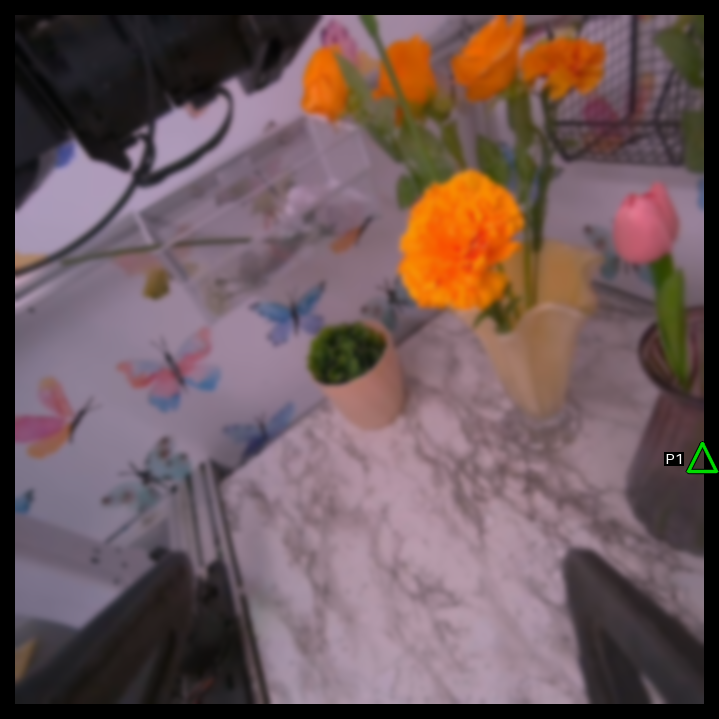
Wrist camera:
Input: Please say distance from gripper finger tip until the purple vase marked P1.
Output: Roughly 32.6 cm
